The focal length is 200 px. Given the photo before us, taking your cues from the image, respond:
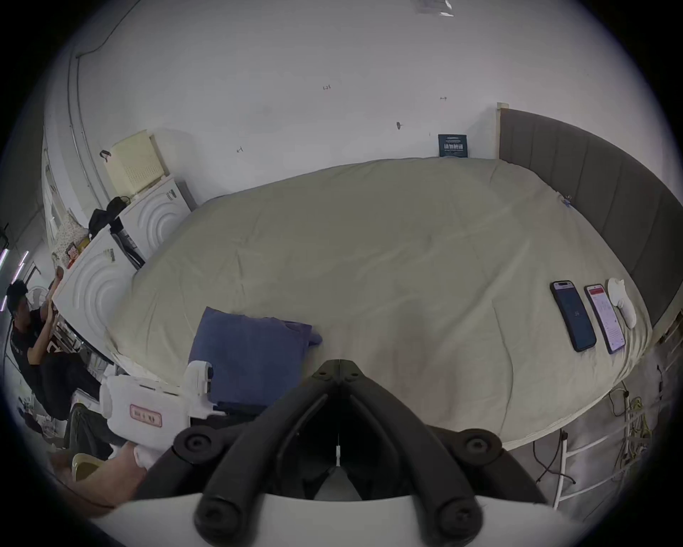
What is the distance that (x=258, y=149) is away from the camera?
1.039m

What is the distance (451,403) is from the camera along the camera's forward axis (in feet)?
0.651

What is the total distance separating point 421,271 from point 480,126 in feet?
3.657

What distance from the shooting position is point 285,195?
825mm

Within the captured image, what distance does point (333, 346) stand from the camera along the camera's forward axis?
0.972 feet

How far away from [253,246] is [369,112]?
92.0 cm

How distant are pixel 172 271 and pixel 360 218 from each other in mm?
708

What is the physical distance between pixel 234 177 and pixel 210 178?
23.4 centimetres

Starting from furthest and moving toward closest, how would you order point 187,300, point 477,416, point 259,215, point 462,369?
1. point 259,215
2. point 187,300
3. point 462,369
4. point 477,416

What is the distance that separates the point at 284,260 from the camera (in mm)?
469

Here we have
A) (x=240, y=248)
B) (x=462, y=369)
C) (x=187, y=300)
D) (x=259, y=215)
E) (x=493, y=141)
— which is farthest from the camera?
(x=493, y=141)

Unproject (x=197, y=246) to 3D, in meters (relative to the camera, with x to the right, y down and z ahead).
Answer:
(-0.573, -0.111, 0.672)

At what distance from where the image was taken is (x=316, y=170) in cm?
111.5

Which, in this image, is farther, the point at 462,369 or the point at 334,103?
the point at 334,103

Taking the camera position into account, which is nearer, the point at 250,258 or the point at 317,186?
the point at 250,258

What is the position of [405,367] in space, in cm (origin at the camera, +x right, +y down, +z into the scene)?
(8.8, 12.8, 25.1)

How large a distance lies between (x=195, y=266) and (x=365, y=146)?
3.347 ft

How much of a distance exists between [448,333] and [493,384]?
105mm

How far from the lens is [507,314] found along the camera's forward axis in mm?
253

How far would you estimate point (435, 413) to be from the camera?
7.74 inches

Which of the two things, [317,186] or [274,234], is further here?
[317,186]

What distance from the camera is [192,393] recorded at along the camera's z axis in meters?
0.148

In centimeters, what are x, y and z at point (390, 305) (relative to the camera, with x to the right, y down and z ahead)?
(8.1, 5.1, 32.5)
